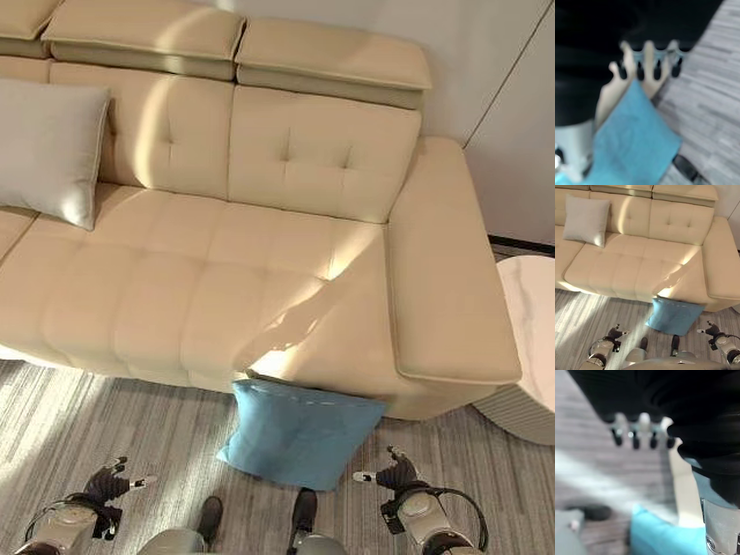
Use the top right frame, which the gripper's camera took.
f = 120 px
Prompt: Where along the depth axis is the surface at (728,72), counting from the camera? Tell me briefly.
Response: Estimated at 63.5 cm.

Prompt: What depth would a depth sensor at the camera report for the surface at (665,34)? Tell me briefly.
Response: 8.2 cm or so.

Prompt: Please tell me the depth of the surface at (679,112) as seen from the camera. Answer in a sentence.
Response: I'd say 62.9 cm.

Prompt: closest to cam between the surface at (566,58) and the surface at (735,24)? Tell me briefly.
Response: The surface at (566,58).

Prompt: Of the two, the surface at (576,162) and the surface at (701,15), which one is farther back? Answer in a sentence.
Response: That would be the surface at (576,162).

